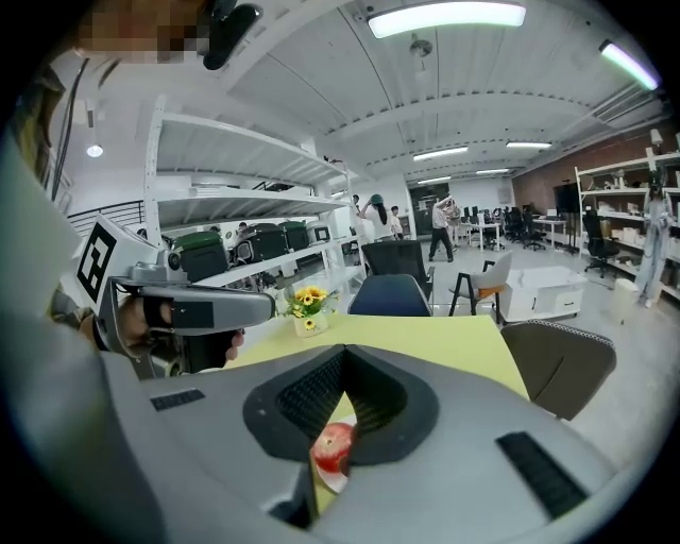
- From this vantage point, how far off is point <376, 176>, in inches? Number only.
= 202.0
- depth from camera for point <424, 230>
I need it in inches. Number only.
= 205.6
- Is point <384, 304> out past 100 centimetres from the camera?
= No
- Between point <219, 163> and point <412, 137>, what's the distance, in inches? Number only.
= 143.5
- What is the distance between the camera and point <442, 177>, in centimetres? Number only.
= 452.9
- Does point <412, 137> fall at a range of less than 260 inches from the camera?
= Yes
